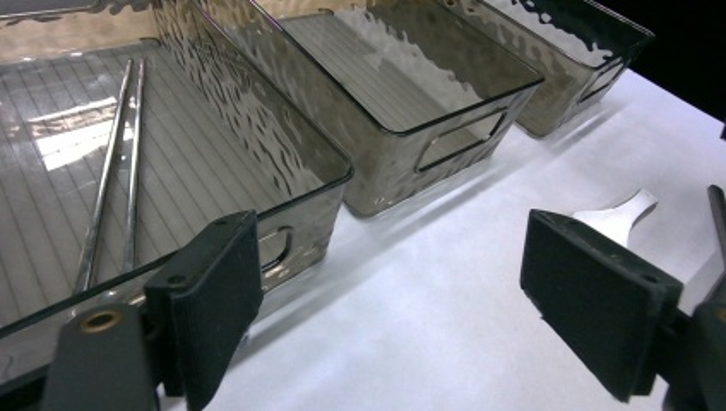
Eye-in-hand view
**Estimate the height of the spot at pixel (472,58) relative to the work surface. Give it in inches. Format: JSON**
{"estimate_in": 2.2}

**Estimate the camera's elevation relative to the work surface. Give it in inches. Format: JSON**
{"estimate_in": 7.7}

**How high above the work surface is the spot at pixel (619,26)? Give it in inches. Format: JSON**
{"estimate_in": 2.8}

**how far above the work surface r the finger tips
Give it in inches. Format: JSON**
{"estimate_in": 4.2}

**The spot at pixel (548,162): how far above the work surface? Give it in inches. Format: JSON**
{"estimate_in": 0.0}

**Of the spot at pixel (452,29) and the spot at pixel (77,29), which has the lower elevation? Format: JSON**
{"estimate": "spot at pixel (77,29)"}

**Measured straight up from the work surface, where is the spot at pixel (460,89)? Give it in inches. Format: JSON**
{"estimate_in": 1.1}

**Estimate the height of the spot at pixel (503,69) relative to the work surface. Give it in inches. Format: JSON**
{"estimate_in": 2.5}

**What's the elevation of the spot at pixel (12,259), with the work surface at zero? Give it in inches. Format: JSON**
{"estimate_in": 0.0}

